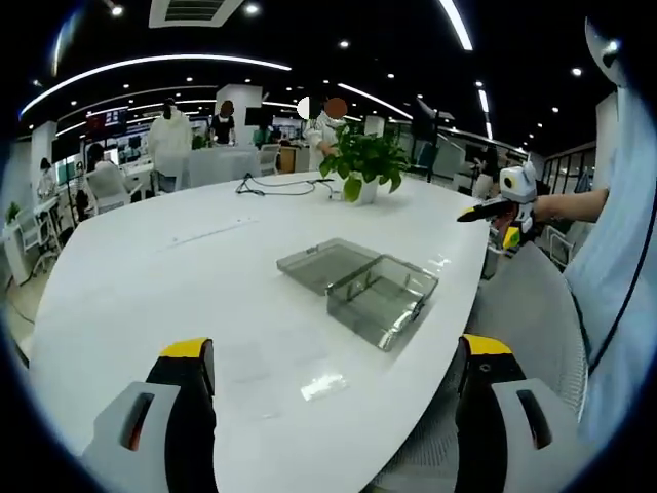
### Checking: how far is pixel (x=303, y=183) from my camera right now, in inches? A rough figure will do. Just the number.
44

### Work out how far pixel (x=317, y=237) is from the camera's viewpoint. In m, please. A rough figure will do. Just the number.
0.54

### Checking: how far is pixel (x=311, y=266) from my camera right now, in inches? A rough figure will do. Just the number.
15

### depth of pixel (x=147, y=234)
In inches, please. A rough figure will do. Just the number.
18

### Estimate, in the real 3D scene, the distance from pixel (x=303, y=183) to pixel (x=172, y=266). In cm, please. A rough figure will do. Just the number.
86

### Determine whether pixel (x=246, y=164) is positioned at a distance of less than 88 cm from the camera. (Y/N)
N

